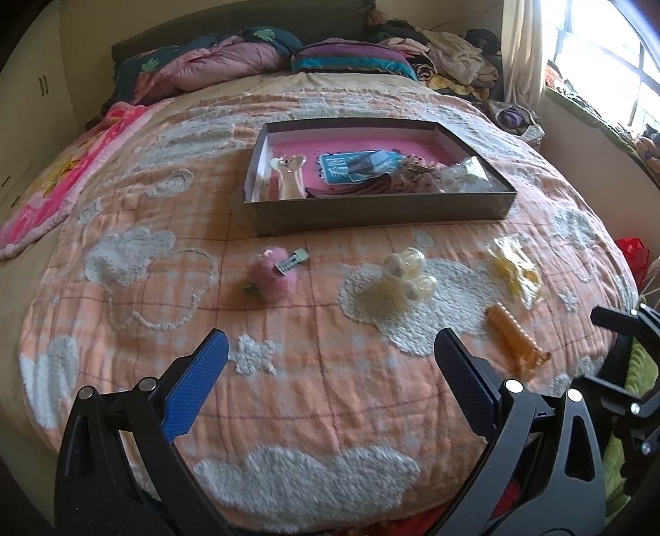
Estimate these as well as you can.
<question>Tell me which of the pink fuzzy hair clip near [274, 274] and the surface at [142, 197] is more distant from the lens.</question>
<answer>The surface at [142, 197].</answer>
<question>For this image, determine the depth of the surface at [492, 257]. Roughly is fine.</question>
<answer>22 cm.</answer>
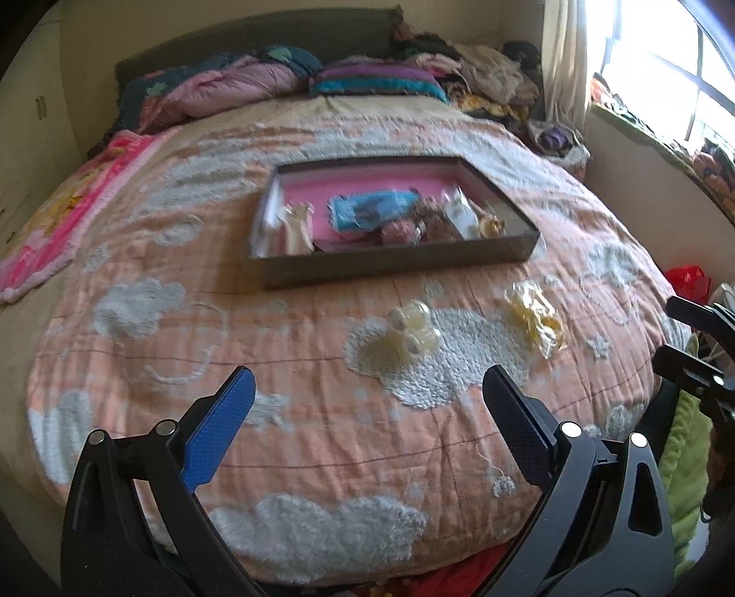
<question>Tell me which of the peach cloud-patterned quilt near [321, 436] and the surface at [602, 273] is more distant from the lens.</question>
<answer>The surface at [602, 273].</answer>
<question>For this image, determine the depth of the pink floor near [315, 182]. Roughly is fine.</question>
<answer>40 cm.</answer>
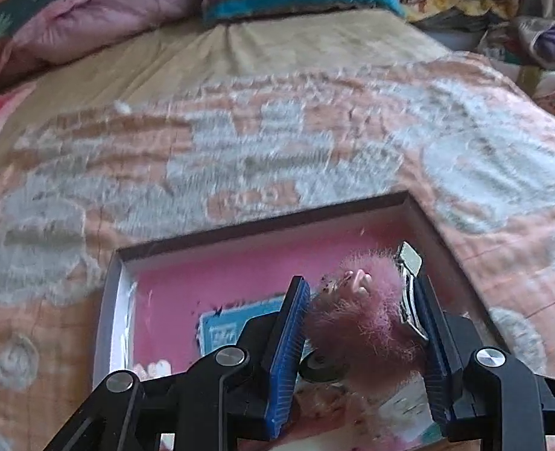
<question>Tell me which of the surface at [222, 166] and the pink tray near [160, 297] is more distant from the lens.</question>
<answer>The surface at [222, 166].</answer>
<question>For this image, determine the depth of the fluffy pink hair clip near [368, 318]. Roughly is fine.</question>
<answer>9 cm.</answer>
